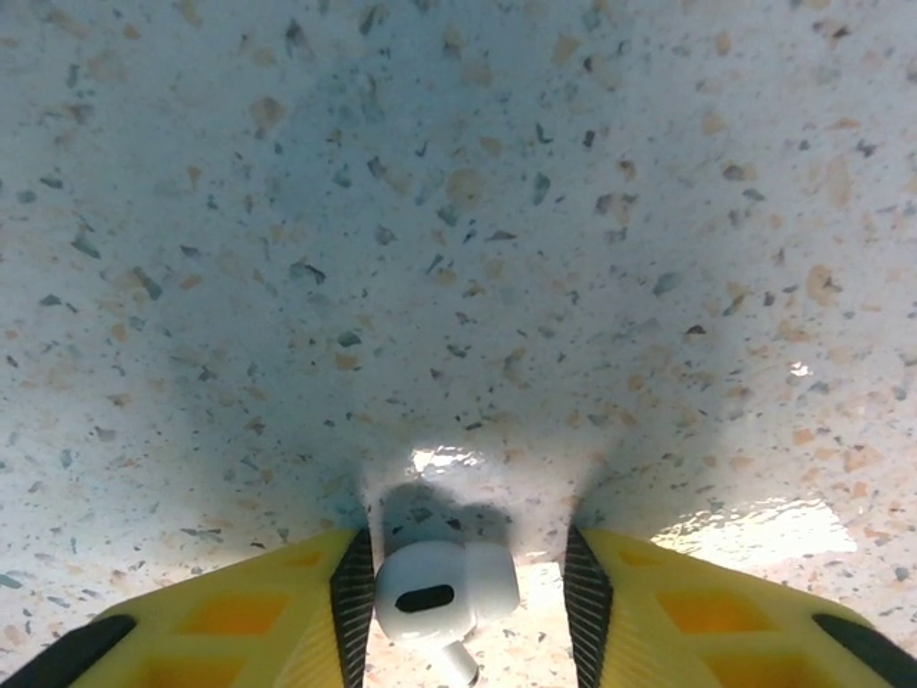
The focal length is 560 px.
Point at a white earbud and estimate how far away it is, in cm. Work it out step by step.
Location: (439, 586)
Edge pixels: (415, 648), (471, 544)
Apparent size = √((471 - 415)² + (648 - 544)²) = 118 px
True size ≈ 1.7 cm
Distance = focal length · true size / apparent size = 560 · 1.7 / 118 = 8.1 cm
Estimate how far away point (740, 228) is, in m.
0.07
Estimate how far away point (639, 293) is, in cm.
7.3
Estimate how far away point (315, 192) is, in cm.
6.9
